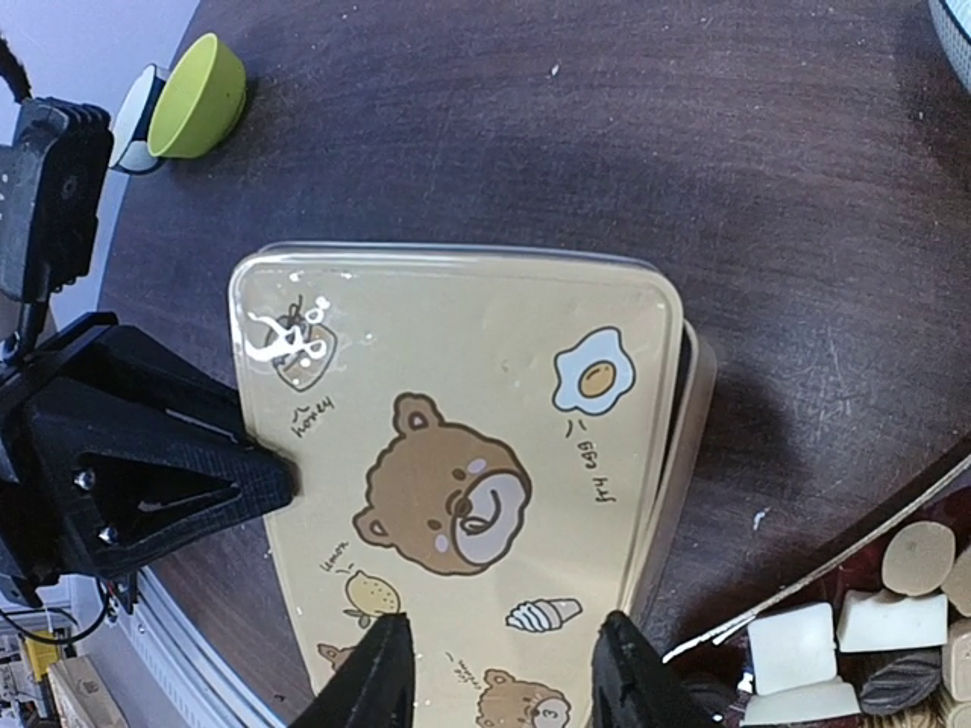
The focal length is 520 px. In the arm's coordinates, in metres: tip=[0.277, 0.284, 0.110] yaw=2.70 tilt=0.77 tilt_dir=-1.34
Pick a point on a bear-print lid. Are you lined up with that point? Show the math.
Bear-print lid: pixel (466, 401)
Where the gripper would land if lowered vertically: (589, 580)
Offset right in the picture ≈ -0.019 m
Offset up in the picture ≈ 0.050 m
Picture right, in the arm's axes = (cos(yaw), sin(yaw)) = (cos(2.70), sin(2.70)) = (-0.904, 0.427)
Picture up, in the arm's axes = (-sin(yaw), cos(yaw)) = (-0.427, -0.904)
Move = offset right × picture right + offset up × picture up = -0.019 × (-0.904, 0.427) + 0.050 × (-0.427, -0.904) = (-0.004, -0.053) m
New position = tip + move = (0.277, 0.284) + (-0.004, -0.053) = (0.273, 0.231) m
Length of the move = √((-0.004)² + (-0.053)²) = 0.053 m
Lined up (within 0.02 m)? 0.053 ≥ 0.02, so no
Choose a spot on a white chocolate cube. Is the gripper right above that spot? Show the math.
White chocolate cube: pixel (794, 648)
Where the gripper would land if lowered vertically: (589, 580)
Offset right in the picture ≈ 0.058 m
Offset up in the picture ≈ -0.031 m
Picture right, in the arm's axes = (cos(yaw), sin(yaw)) = (cos(2.70), sin(2.70)) = (-0.904, 0.427)
Picture up, in the arm's axes = (-sin(yaw), cos(yaw)) = (-0.427, -0.904)
Move = offset right × picture right + offset up × picture up = 0.058 × (-0.904, 0.427) + (-0.031) × (-0.427, -0.904) = (-0.039, 0.053) m
New position = tip + move = (0.277, 0.284) + (-0.039, 0.053) = (0.238, 0.337) m
Length of the move = √((-0.039)² + 0.053²) = 0.066 m
Lined up (within 0.02 m)? 0.066 ≥ 0.02, so no
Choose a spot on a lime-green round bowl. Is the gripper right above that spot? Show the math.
Lime-green round bowl: pixel (204, 94)
Where the gripper would land if lowered vertically: (589, 580)
Offset right in the picture ≈ -0.271 m
Offset up in the picture ≈ 0.287 m
Picture right, in the arm's axes = (cos(yaw), sin(yaw)) = (cos(2.70), sin(2.70)) = (-0.904, 0.427)
Picture up, in the arm's axes = (-sin(yaw), cos(yaw)) = (-0.427, -0.904)
Move = offset right × picture right + offset up × picture up = -0.271 × (-0.904, 0.427) + 0.287 × (-0.427, -0.904) = (0.122, -0.375) m
New position = tip + move = (0.277, 0.284) + (0.122, -0.375) = (0.399, -0.091) m
Length of the move = √(0.122² + (-0.375)²) = 0.394 m
Lined up (within 0.02 m)? 0.394 ≥ 0.02, so no
